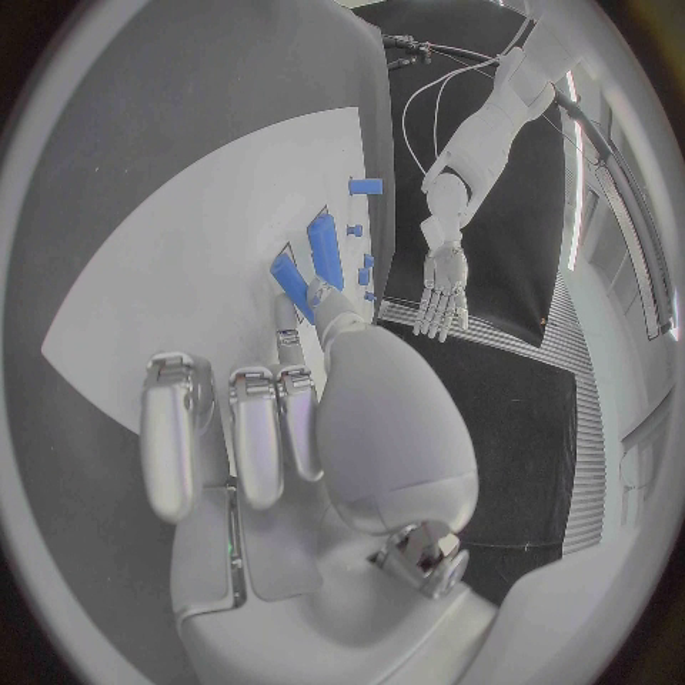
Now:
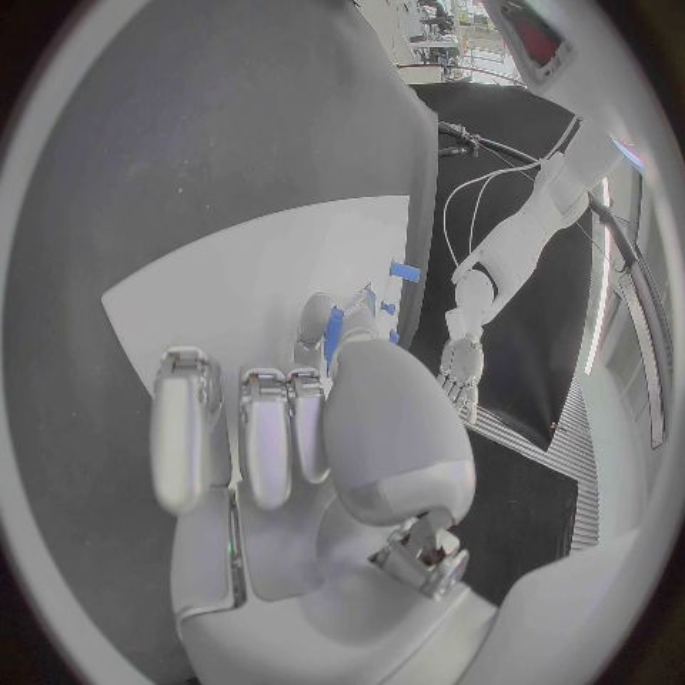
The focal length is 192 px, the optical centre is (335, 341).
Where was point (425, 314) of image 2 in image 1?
[400, 229]
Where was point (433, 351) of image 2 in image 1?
[415, 268]
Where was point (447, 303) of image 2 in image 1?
[420, 215]
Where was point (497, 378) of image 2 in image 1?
[482, 281]
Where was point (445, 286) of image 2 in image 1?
[416, 198]
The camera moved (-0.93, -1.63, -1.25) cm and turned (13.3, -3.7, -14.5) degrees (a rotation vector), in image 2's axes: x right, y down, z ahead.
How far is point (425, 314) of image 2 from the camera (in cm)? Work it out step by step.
In image 1: (400, 229)
Lens distortion: too large to triangulate
Depth by eye ~ 87.5 cm
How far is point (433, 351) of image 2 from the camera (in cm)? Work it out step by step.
In image 1: (415, 268)
Lens distortion: too large to triangulate
Depth by eye ~ 93.5 cm
